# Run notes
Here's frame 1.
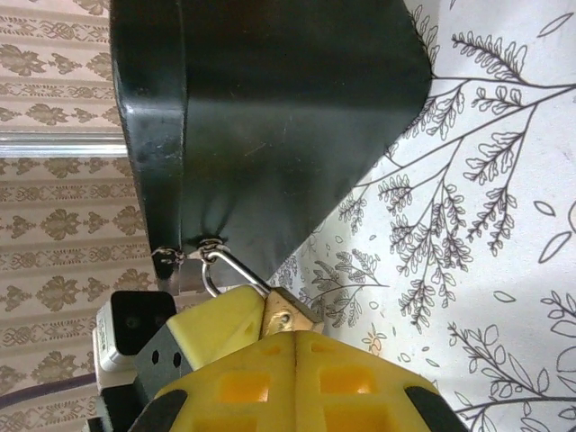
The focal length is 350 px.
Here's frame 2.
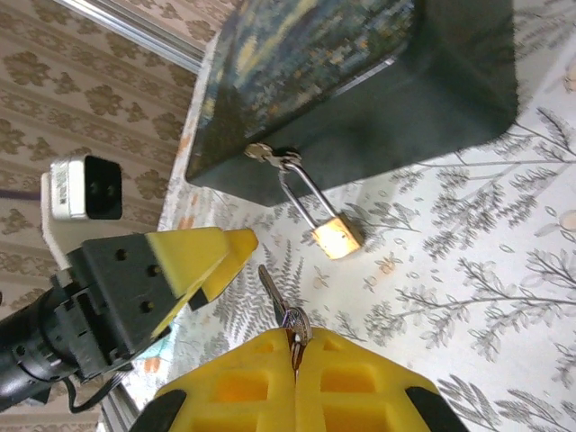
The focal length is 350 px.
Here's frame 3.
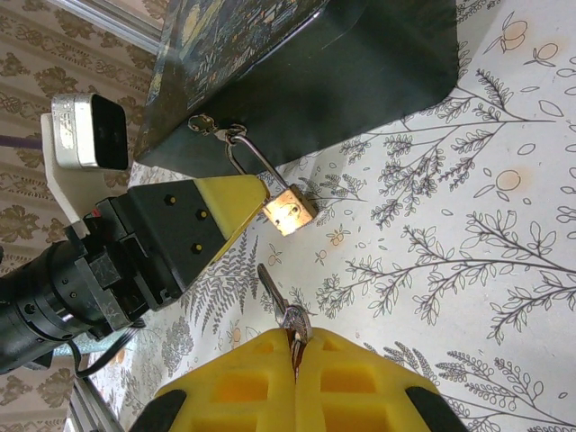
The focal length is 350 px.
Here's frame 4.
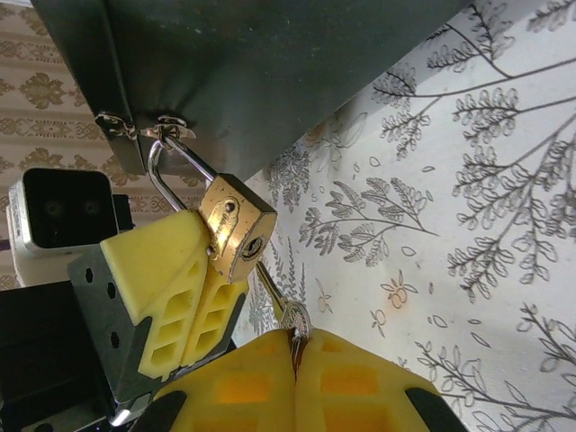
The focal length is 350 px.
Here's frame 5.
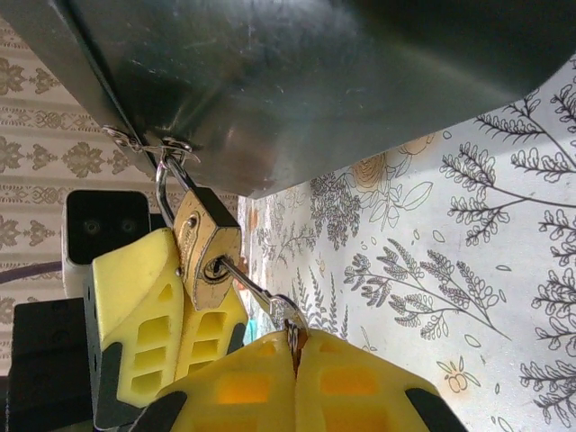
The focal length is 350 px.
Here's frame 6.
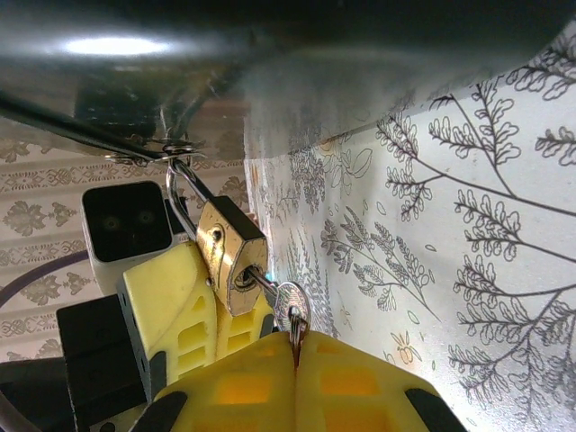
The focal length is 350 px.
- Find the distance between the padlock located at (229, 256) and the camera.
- Maybe 105 millimetres.
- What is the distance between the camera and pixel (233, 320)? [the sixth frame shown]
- It's 133 millimetres away.
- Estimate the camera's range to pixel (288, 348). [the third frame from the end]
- The depth is 79 millimetres.
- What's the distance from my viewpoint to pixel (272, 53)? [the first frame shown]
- The camera is 85 millimetres from pixel (272, 53).
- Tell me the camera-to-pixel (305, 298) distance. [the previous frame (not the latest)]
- Somewhere near 272 millimetres.
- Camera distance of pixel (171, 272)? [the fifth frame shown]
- It's 111 millimetres away.
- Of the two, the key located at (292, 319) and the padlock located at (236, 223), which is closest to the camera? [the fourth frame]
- It's the key.
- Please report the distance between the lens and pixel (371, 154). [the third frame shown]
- 205 millimetres from the camera.
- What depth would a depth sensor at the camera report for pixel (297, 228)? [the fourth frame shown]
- Depth: 210 millimetres.
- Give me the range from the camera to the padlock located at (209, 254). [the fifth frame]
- About 101 millimetres from the camera.
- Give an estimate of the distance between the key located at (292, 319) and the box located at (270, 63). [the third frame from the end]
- Roughly 72 millimetres.
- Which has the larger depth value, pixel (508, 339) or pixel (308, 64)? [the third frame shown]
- Pixel (308, 64).
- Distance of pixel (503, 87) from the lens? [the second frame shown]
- The depth is 165 millimetres.
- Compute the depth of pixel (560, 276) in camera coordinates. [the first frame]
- 72 millimetres.
